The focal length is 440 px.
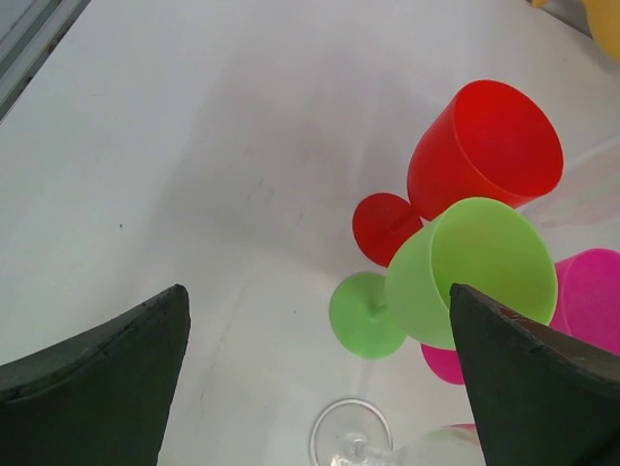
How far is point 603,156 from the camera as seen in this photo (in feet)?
0.851

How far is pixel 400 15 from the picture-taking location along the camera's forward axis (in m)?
0.520

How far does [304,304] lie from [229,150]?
152 mm

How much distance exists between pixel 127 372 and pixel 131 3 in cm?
42.3

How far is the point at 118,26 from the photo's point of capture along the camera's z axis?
40.9cm

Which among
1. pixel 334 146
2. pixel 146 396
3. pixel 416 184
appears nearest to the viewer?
pixel 146 396

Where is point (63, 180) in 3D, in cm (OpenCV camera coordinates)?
(-19.3, -4.1, 35.0)

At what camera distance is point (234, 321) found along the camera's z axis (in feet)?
1.148

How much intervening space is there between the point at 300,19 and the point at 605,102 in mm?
427

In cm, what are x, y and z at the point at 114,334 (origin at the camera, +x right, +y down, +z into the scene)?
(-4.5, 2.3, 10.1)

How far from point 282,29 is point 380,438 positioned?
0.403 meters

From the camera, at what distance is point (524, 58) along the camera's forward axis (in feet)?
1.835

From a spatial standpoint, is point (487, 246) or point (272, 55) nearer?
point (487, 246)

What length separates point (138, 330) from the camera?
0.109 metres

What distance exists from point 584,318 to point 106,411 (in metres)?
0.273

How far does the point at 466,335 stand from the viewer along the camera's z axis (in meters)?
0.130

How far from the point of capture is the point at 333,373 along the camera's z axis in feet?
1.174

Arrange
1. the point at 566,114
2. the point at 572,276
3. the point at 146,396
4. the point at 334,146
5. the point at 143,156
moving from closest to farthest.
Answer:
1. the point at 146,396
2. the point at 572,276
3. the point at 143,156
4. the point at 334,146
5. the point at 566,114

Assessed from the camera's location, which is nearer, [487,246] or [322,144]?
[487,246]

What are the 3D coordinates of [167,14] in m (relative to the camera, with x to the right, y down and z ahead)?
(-0.137, -0.210, 0.429)

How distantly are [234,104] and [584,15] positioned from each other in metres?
0.540

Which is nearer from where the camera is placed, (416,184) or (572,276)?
(572,276)

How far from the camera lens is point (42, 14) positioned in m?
0.408
